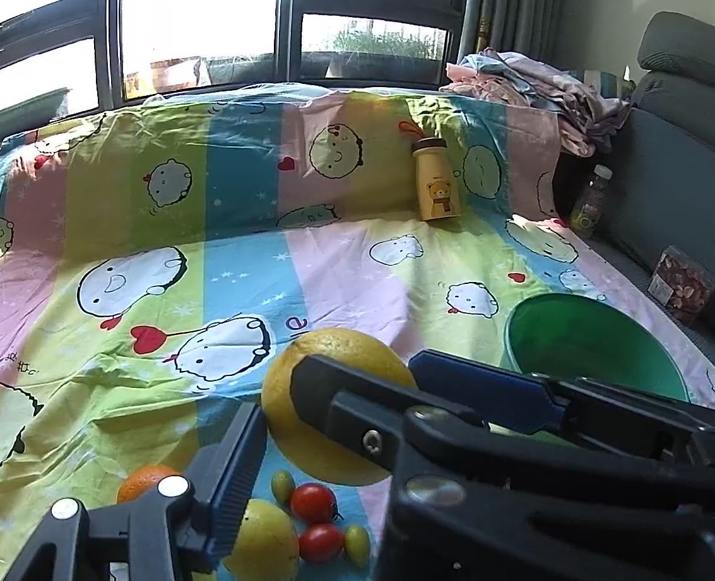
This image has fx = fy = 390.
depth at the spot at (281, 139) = 23 in
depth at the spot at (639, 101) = 29 in
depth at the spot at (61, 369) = 13 in
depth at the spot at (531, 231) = 27 in
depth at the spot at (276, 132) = 23 in
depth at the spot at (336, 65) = 48 in
